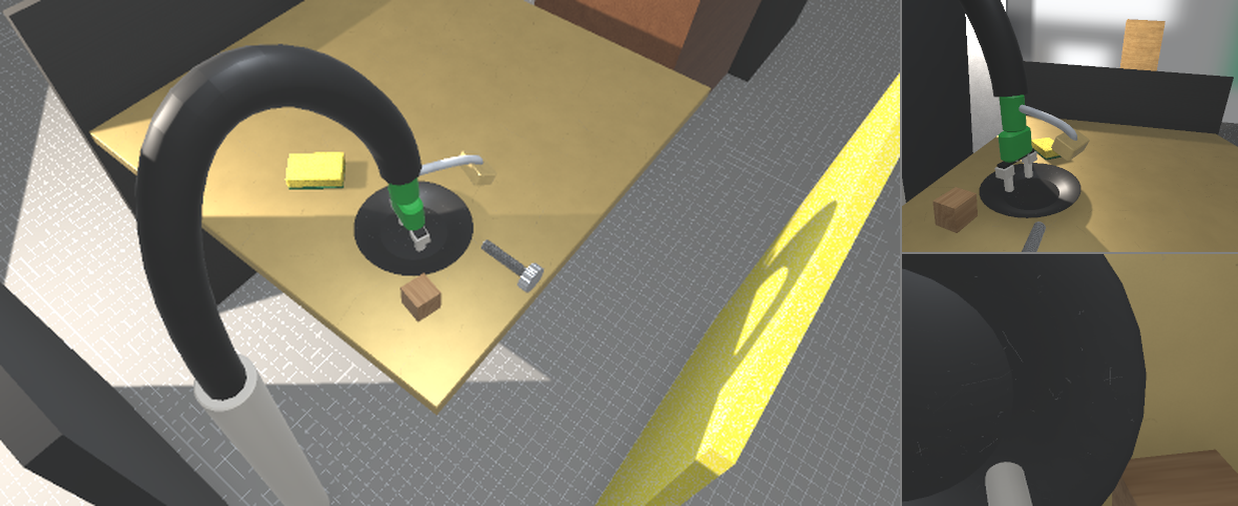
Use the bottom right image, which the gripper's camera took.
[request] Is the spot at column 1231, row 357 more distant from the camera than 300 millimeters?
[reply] No.
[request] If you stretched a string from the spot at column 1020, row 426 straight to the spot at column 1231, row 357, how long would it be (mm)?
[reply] Approx. 88 millimeters.
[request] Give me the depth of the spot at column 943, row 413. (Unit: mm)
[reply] Approx. 154 millimeters.
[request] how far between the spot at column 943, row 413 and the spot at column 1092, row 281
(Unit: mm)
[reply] Approx. 80 millimeters.
